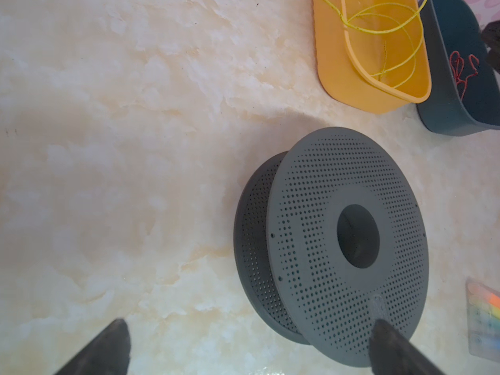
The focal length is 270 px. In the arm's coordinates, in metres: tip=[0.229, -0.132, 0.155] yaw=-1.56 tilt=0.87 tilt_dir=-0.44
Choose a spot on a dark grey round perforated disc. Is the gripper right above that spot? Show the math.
Dark grey round perforated disc: pixel (339, 192)
Where the gripper would land: (162, 298)
Error right in the picture ≈ 0.139 m
Error up in the picture ≈ 0.084 m
Picture right, in the arm's axes = (cos(yaw), sin(yaw)) = (cos(-1.56), sin(-1.56)) = (0.011, -1.000)
Picture up, in the arm's axes = (-sin(yaw), cos(yaw)) = (1.000, 0.011)
Move = error right · picture right + error up · picture up = 0.139 · (0.011, -1.000) + 0.084 · (1.000, 0.011) = (0.086, -0.138) m
Goal = tip + move = (0.229, -0.132) + (0.086, -0.138) = (0.315, -0.270) m
Length of the move = √(0.086² + (-0.138)²) = 0.163 m
Lined up (within 0.02 m)? 0.163 ≥ 0.02, so no
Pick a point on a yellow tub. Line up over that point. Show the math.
Yellow tub: pixel (350, 68)
Where the gripper would land: (162, 298)
Error right in the picture ≈ 0.183 m
Error up in the picture ≈ 0.230 m
Picture right, in the arm's axes = (cos(yaw), sin(yaw)) = (cos(-1.56), sin(-1.56)) = (0.011, -1.000)
Picture up, in the arm's axes = (-sin(yaw), cos(yaw)) = (1.000, 0.011)
Move = error right · picture right + error up · picture up = 0.183 · (0.011, -1.000) + 0.230 · (1.000, 0.011) = (0.232, -0.180) m
Goal = tip + move = (0.229, -0.132) + (0.232, -0.180) = (0.461, -0.312) m
Length of the move = √(0.232² + (-0.180)²) = 0.294 m
Already lined up (within 0.02 m)? 0.294 ≥ 0.02, so no
